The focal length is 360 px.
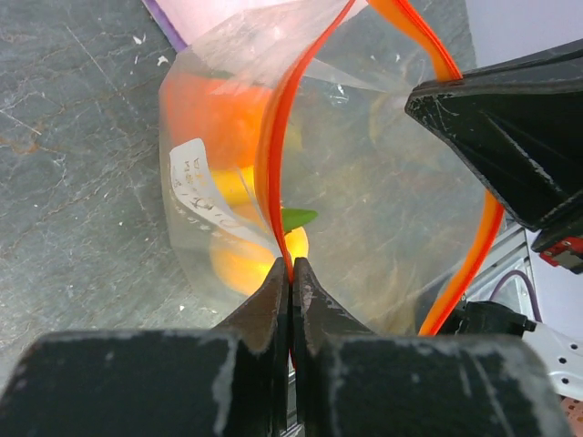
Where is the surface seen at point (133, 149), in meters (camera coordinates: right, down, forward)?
(-0.146, -0.061, 0.314)

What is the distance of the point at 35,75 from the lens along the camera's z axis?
27.7cm

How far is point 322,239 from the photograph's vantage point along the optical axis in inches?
16.62

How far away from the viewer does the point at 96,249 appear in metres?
0.301

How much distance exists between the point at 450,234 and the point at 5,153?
21.36 inches

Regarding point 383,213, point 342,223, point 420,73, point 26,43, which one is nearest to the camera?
point 26,43

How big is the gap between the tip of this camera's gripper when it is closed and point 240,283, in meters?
0.216

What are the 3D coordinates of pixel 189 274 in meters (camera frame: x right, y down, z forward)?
(-0.103, 0.054, 0.341)

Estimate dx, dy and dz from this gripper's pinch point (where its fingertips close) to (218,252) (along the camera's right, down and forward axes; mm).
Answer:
(-74, 14, 194)

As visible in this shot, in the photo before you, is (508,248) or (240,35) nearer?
(240,35)

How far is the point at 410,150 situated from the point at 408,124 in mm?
37

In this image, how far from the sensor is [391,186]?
0.479 m

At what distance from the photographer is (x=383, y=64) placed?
468 millimetres

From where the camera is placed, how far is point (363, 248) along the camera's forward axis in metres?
0.455

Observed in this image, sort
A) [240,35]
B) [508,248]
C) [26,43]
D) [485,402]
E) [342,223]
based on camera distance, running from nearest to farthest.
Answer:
[485,402] < [26,43] < [240,35] < [342,223] < [508,248]

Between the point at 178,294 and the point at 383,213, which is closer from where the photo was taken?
the point at 178,294

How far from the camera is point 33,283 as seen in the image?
27.8 cm

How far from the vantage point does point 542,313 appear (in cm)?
67.8

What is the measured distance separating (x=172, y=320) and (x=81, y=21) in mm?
270

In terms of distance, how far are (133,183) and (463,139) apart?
27.0 centimetres

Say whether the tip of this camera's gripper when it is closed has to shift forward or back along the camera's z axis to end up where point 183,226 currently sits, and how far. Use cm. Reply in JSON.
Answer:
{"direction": "forward", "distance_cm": 18.5}

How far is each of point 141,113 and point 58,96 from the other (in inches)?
2.48

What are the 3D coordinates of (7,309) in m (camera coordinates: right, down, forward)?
(-0.223, 0.071, 0.270)

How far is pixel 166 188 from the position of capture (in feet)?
1.076

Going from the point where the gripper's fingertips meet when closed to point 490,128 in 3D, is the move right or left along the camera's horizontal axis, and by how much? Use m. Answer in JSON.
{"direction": "right", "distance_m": 0.081}

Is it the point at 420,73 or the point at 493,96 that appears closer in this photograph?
the point at 493,96

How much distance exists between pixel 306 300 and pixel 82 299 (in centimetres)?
27.5
